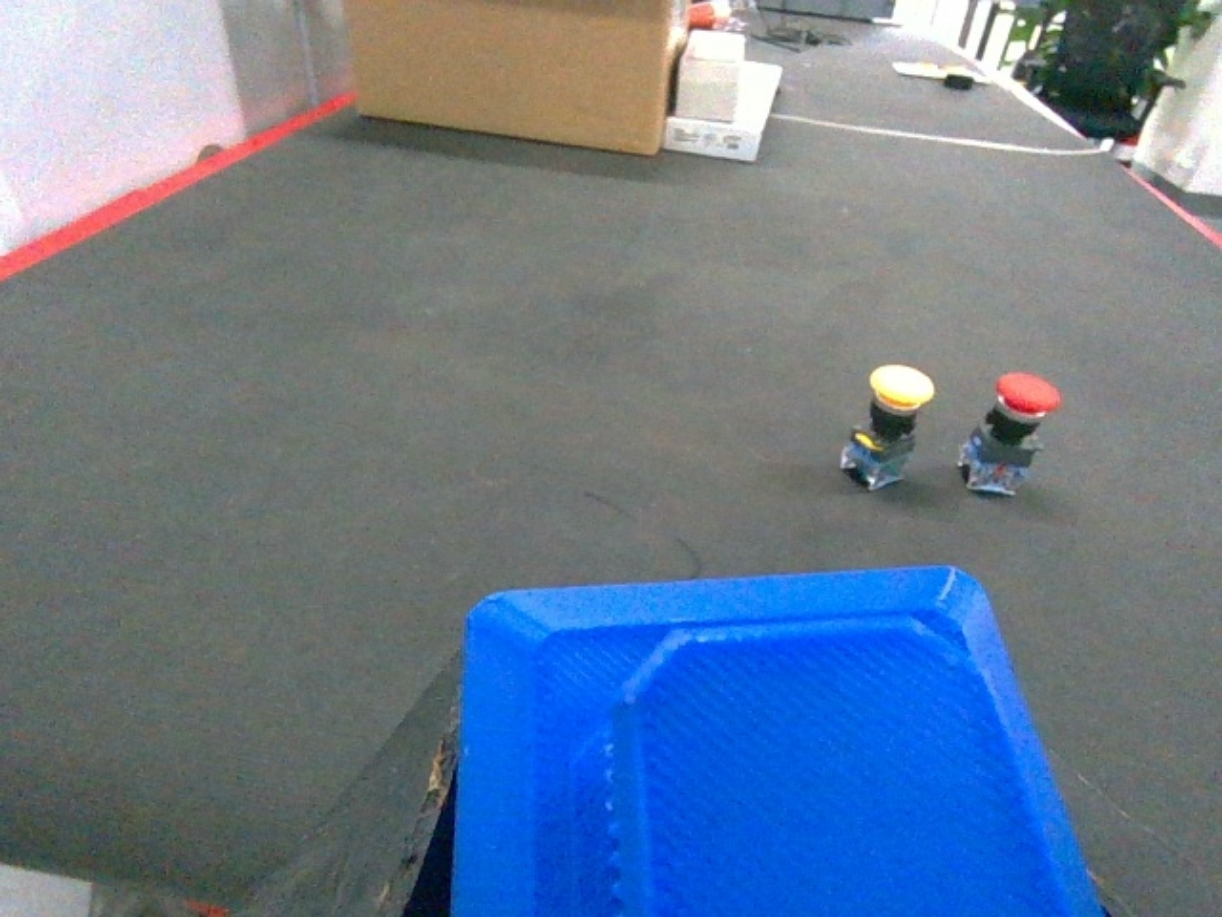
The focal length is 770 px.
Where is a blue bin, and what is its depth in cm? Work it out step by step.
Pixel: (778, 746)
Opposite edges: (463, 742), (1037, 742)
Size in pixels = 1037 - 463 = 574 px
Physical size: about 4.8 cm
Distance = focal length * physical size / size in pixels = 770 * 4.8 / 574 = 6.4 cm
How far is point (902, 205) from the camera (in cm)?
103.6
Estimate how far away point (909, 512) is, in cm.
50.5
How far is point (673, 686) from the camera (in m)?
0.060
